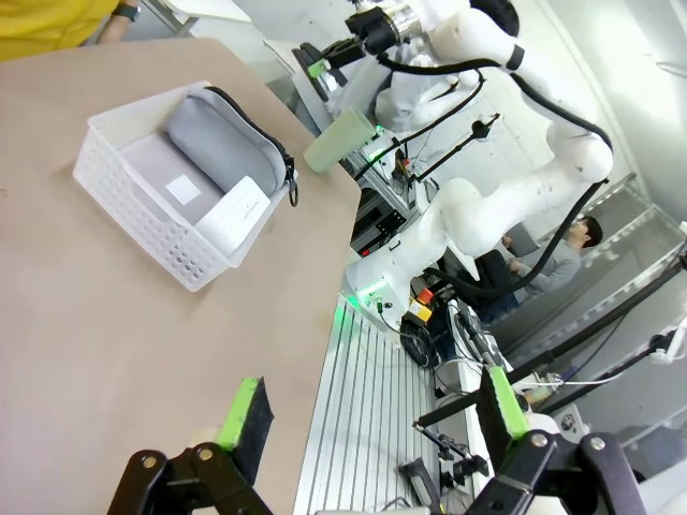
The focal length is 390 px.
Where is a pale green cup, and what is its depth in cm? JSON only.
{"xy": [338, 141], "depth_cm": 85.4}
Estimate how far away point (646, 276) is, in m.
2.172
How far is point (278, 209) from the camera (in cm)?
65.9
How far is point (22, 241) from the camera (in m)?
0.255
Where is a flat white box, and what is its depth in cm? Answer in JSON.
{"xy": [234, 209], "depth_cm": 40.1}
